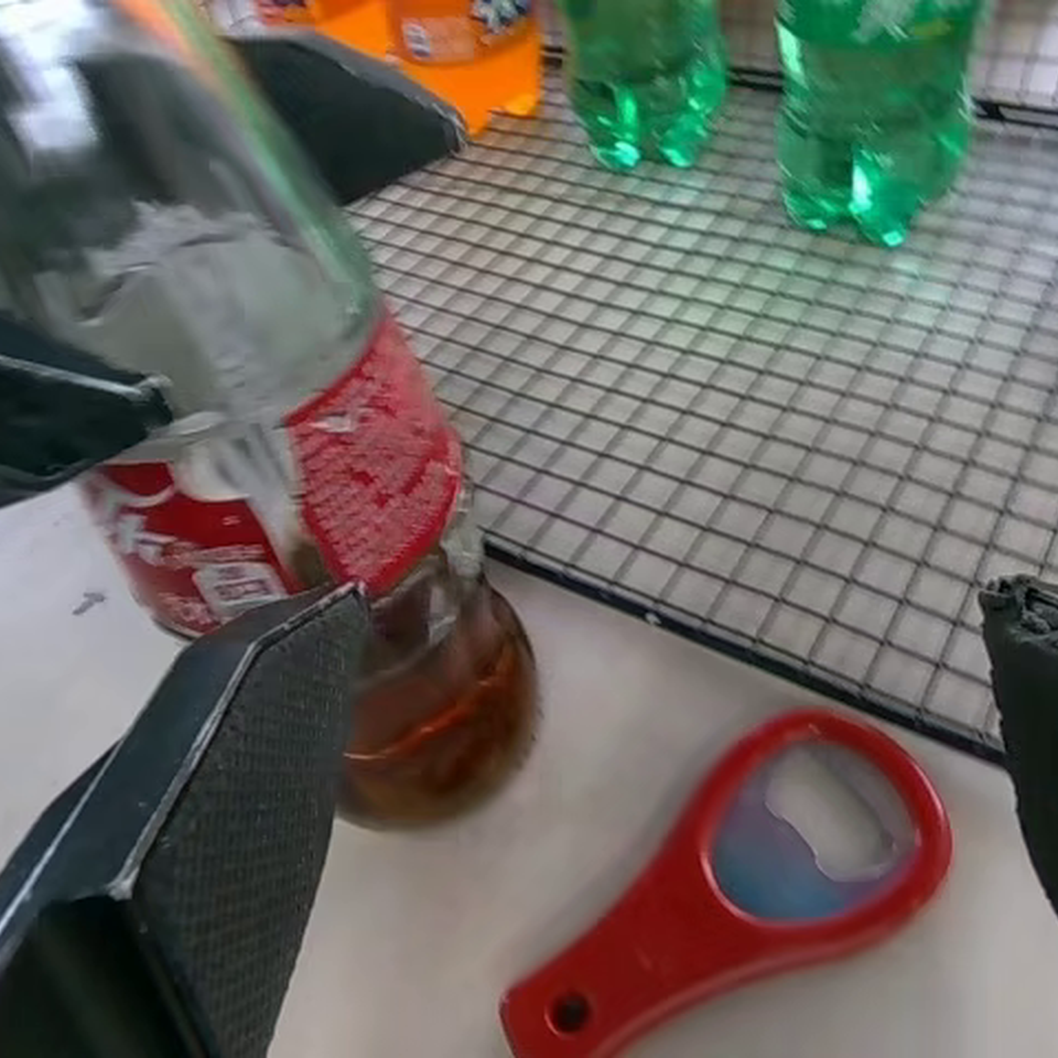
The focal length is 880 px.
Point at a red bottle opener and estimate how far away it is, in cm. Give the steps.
Position in the image: (737, 902)
Edge pixels: (514, 985), (926, 779)
Span in pixels = sqrt((926 - 514)**2 + (985 - 779)**2) = 461 px
Physical span ~ 9.0 cm
Distance from the camera = focal length * physical span / span in pixels = 880 * 9.0 / 461 = 17.2 cm
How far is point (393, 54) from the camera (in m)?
0.355
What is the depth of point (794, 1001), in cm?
15.5
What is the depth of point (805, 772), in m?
0.181
